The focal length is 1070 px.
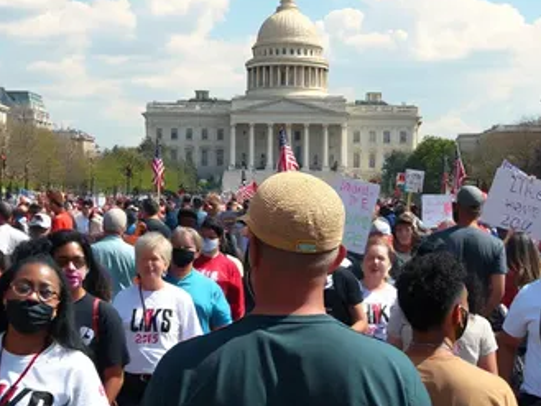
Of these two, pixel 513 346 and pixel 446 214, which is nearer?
pixel 513 346

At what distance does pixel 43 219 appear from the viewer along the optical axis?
1060 centimetres

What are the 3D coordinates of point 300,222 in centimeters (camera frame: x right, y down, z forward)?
(7, 5, 257)

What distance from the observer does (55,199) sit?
1400 cm

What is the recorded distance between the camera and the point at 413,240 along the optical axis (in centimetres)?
1281

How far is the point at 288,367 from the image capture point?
8.11 feet

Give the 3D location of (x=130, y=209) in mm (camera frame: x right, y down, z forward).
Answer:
(-2608, 121, 19926)

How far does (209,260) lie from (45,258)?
4.76 meters

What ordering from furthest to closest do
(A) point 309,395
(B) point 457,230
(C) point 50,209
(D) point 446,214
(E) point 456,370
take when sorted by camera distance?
(D) point 446,214, (C) point 50,209, (B) point 457,230, (E) point 456,370, (A) point 309,395

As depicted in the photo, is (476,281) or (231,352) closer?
(231,352)

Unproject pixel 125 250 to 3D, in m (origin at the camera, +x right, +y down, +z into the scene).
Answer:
(-1.21, 0.40, 8.92)

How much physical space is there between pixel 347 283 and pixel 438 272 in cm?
303

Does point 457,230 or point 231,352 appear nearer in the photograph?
point 231,352

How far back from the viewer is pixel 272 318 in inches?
102

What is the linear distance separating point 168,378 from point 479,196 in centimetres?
581

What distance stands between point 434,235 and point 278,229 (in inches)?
236

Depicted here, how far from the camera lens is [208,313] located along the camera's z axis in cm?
725

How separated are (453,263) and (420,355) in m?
0.40

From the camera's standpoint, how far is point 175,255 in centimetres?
739

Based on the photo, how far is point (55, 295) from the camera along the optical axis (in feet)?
14.1

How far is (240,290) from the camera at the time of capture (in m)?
9.01

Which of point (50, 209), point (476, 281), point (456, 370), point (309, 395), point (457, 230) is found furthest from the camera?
point (50, 209)

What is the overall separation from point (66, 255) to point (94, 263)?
0.38m
